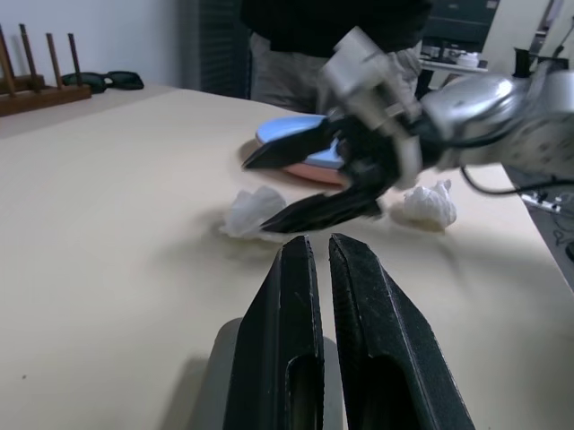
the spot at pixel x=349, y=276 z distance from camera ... 7.4 cm.
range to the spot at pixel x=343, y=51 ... 21.2 cm.
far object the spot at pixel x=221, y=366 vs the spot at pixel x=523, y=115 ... The spot at pixel x=523, y=115.
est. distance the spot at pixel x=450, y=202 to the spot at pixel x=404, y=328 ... 30.8 cm.
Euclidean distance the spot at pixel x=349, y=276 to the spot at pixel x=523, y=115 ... 24.4 cm.
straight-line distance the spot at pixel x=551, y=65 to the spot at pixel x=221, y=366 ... 29.8 cm.
